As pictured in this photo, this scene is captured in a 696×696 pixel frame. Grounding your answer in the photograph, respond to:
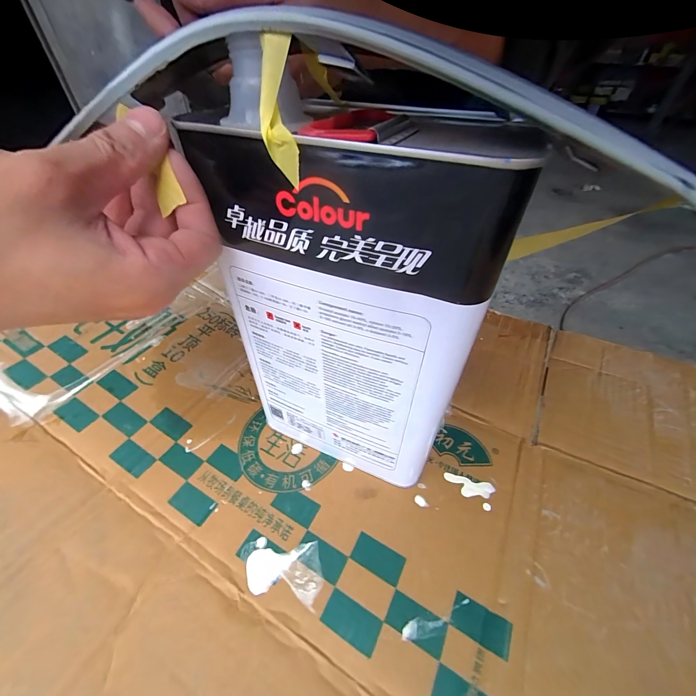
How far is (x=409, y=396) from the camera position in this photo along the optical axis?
7.46 inches

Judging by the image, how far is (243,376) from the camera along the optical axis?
14.49 inches

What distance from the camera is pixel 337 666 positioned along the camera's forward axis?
0.195 meters

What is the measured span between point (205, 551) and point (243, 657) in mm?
73

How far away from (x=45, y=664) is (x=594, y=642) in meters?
0.344

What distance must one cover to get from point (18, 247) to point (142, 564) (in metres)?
0.241

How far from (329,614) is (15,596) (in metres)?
0.217

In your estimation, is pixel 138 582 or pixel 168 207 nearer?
pixel 168 207

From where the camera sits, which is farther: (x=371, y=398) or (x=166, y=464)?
(x=166, y=464)

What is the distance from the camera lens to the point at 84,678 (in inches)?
7.47

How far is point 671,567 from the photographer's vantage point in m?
0.213

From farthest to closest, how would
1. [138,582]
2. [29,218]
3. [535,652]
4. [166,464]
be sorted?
1. [166,464]
2. [138,582]
3. [535,652]
4. [29,218]

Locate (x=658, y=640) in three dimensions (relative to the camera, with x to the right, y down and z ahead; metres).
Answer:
(0.192, 0.181, 0.191)

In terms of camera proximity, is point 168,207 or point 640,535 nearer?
point 168,207

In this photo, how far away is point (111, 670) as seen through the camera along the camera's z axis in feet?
0.633

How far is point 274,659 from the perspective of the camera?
19.8cm

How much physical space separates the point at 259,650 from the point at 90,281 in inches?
9.46

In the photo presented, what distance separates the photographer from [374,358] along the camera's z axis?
7.13 inches

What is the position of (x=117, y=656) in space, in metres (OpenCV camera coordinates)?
(-0.147, 0.197, 0.198)

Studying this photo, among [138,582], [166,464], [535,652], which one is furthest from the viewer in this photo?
[166,464]

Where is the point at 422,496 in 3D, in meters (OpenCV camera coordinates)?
(0.063, 0.127, 0.265)

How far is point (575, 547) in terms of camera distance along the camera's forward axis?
235 mm

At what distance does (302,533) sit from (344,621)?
0.210 feet
